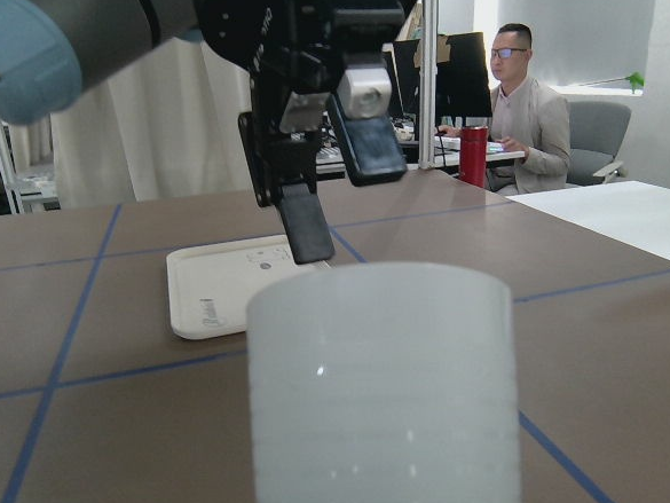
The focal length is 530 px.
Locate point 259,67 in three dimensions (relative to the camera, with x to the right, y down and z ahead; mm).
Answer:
(-39, -94, 272)

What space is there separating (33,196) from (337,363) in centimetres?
195.7

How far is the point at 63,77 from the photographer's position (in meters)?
0.28

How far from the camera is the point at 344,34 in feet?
0.75

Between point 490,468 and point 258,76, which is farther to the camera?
point 258,76

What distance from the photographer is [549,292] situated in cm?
66.8

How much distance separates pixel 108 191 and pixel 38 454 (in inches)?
59.94

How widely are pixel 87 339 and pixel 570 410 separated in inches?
20.32

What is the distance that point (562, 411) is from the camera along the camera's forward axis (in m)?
0.45

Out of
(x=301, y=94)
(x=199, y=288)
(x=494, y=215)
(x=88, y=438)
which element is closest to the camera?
(x=301, y=94)

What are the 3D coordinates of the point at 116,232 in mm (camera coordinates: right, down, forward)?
(-419, -37, 1019)

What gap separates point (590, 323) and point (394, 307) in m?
0.56

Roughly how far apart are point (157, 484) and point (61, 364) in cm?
23.8

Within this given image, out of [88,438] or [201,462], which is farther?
[88,438]

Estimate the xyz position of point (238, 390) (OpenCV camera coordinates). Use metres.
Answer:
(-0.091, 0.131, 0.501)

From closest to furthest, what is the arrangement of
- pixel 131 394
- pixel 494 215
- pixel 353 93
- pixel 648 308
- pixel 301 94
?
pixel 353 93 → pixel 301 94 → pixel 131 394 → pixel 648 308 → pixel 494 215

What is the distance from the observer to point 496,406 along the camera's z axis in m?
0.11

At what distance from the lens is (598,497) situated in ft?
1.17

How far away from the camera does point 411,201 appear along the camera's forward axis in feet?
3.72

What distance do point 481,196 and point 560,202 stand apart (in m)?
0.43

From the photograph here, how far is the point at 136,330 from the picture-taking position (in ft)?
2.06

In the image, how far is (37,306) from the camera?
71.0 cm

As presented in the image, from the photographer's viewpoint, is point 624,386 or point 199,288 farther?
point 199,288
